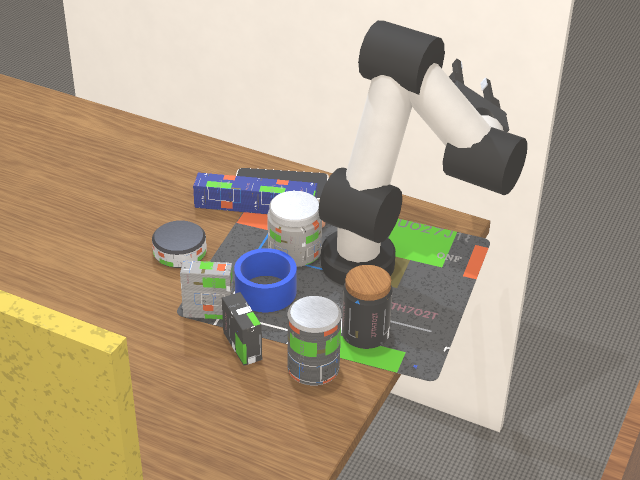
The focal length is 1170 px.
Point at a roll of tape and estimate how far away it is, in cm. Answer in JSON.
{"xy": [266, 267], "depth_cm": 182.0}
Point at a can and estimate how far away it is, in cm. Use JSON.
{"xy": [178, 243], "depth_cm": 183.5}
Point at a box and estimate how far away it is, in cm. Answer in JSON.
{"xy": [242, 192], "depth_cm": 193.0}
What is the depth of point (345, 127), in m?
2.356
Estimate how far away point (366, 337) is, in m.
1.683
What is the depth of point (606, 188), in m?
3.398
